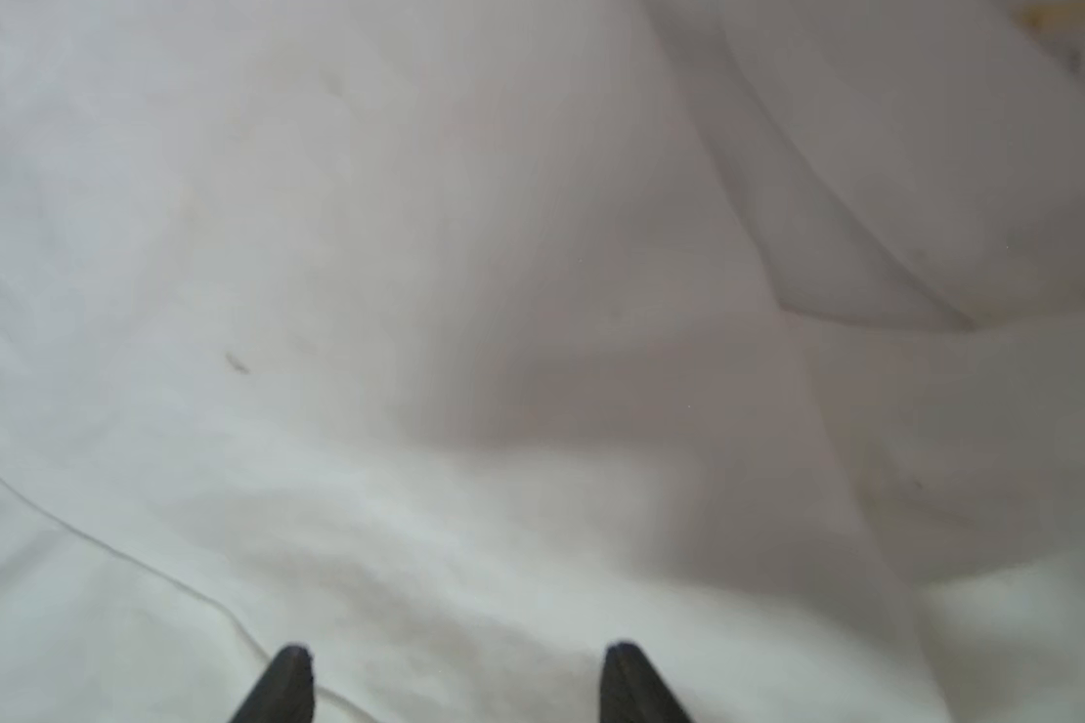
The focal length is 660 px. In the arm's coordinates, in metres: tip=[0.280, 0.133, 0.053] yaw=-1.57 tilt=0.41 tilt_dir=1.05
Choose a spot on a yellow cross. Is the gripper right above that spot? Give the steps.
Yellow cross: at (1052, 14)
Going straight down, the gripper lands at: (523, 520)
Offset right in the picture ≈ 0.070 m
Offset up in the picture ≈ 0.085 m
Picture right, in the arm's axes = (cos(yaw), sin(yaw)) = (cos(-1.57), sin(-1.57)) = (0.001, -1.000)
Picture up, in the arm's axes = (-sin(yaw), cos(yaw)) = (1.000, 0.001)
Move = offset right * picture right + offset up * picture up = 0.070 * (0.001, -1.000) + 0.085 * (1.000, 0.001) = (0.085, -0.070) m
Target = tip + move = (0.280, 0.133) + (0.085, -0.070) = (0.365, 0.063) m
Distance to move = sqrt(0.085^2 + (-0.070)^2) = 0.110 m
Lined up (within 0.02 m)? 0.110 >= 0.02, so no
